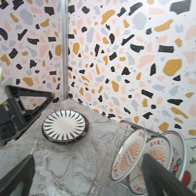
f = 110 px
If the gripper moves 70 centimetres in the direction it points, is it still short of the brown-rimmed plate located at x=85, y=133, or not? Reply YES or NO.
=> NO
